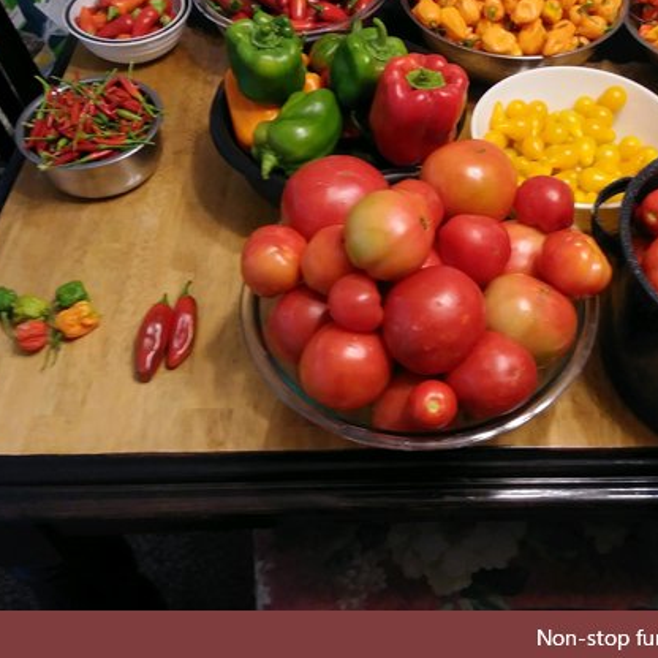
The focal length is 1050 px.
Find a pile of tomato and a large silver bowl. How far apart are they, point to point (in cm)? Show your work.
Pile of tomato: pixel (421, 285), depth ≈ 77.7 cm
Large silver bowl: pixel (419, 438), depth ≈ 82.0 cm
Gap in the image plane ≈ 12.0 cm
Depth gap = 82.0 − 77.7 = 4.3 cm
Straight-line distance = √(gap in the image plane² + depth gap²) = √(12.0² + 4.3²) = 12.7 cm
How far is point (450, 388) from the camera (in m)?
0.789
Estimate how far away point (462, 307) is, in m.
0.773
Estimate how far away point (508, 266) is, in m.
0.844
